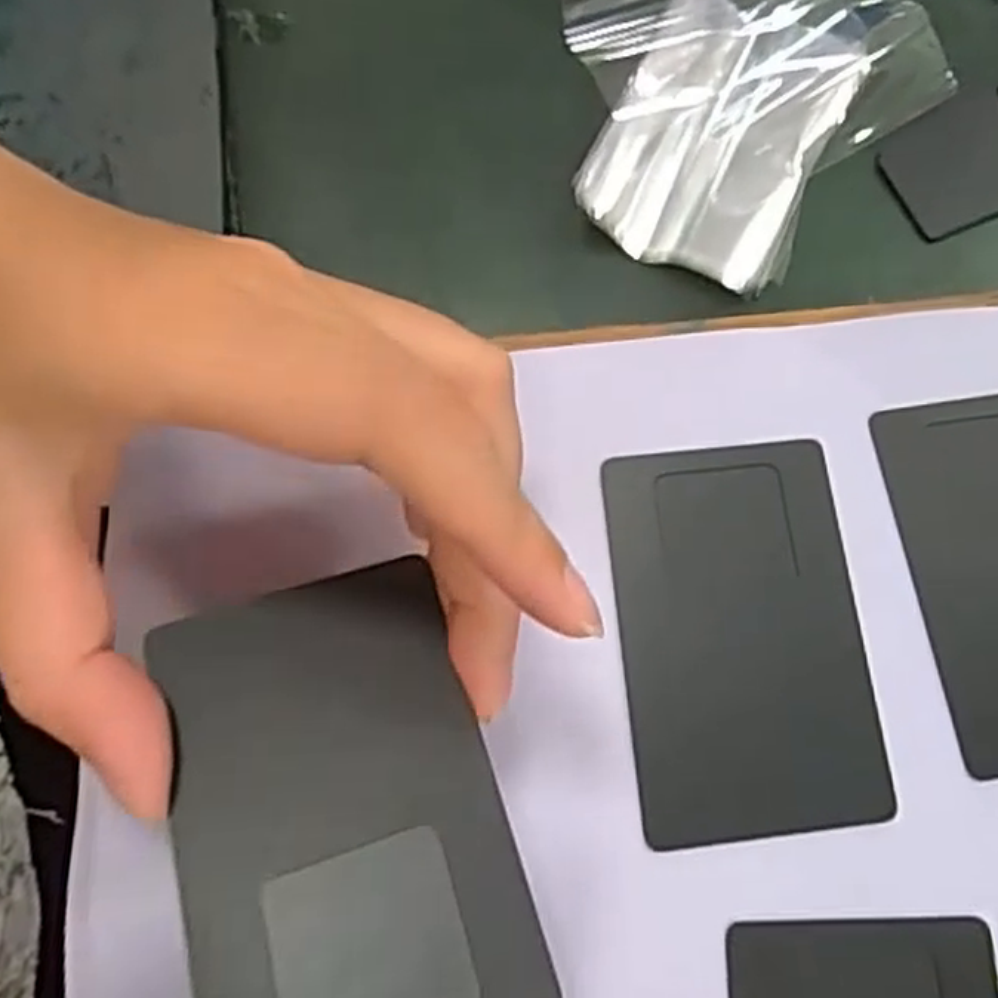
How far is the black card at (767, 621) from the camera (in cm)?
23.0
